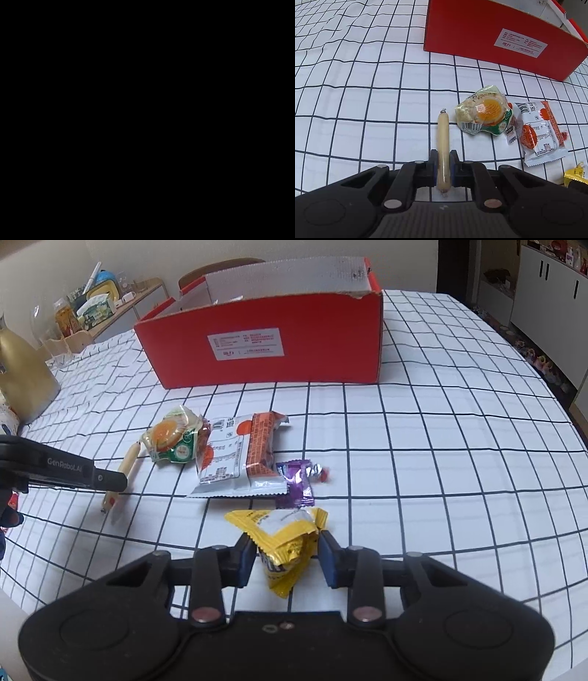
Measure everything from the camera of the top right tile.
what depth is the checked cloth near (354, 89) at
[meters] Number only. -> 0.201
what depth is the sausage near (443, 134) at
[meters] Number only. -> 0.165
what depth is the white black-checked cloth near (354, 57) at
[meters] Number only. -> 0.224
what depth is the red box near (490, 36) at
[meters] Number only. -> 0.209
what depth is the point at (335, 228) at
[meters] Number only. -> 0.040
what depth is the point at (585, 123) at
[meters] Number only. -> 0.243
